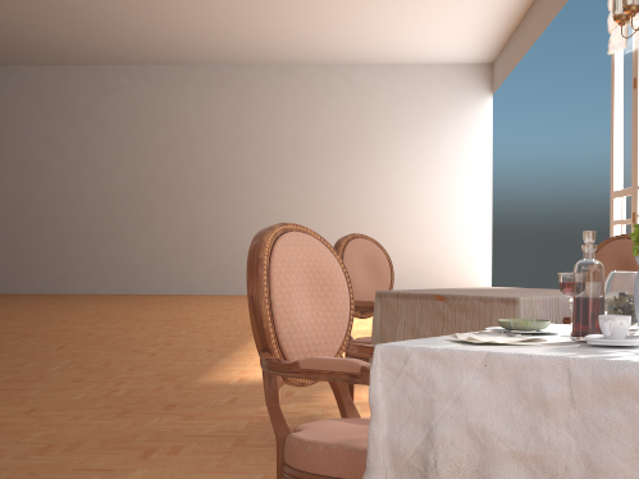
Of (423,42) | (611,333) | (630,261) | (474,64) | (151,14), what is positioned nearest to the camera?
(611,333)

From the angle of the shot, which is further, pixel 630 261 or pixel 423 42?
pixel 423 42

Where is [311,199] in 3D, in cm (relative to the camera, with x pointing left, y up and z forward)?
(13, 70, 1971)

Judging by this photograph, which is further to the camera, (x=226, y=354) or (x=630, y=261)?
(x=226, y=354)

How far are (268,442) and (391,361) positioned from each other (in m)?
2.88

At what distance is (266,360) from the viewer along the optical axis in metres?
2.63

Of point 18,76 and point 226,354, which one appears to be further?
point 18,76

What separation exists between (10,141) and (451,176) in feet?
25.3

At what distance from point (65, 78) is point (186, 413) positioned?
49.2 ft

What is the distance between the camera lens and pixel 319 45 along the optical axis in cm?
1787

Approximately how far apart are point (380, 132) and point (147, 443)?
49.4ft

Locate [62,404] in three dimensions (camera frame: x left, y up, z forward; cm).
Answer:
(141, -90, 619)

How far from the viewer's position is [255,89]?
19.8 metres

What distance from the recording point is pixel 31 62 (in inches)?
770

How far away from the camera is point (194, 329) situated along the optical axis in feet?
38.2

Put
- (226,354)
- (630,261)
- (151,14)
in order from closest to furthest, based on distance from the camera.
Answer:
(630,261) → (226,354) → (151,14)

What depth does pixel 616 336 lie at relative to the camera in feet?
7.18

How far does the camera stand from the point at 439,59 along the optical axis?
19.2 m

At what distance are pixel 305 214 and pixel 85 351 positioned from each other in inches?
421

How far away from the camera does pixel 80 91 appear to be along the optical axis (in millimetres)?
19900

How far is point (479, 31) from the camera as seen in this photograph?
1666cm

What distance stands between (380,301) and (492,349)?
2701mm

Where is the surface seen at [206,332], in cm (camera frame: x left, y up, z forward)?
(112, -93, 1130)
